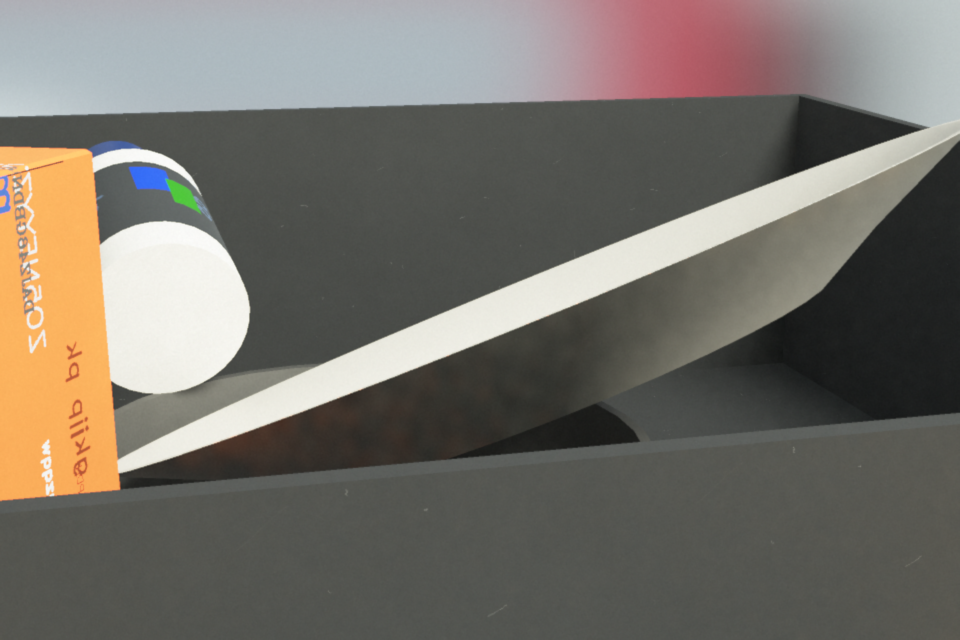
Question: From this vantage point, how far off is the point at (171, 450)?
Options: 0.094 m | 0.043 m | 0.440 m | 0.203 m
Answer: 0.440 m

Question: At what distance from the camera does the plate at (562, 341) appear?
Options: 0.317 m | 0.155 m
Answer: 0.317 m

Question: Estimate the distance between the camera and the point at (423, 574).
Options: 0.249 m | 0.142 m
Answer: 0.249 m

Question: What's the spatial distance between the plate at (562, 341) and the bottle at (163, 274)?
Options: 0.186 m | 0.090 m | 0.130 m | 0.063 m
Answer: 0.186 m

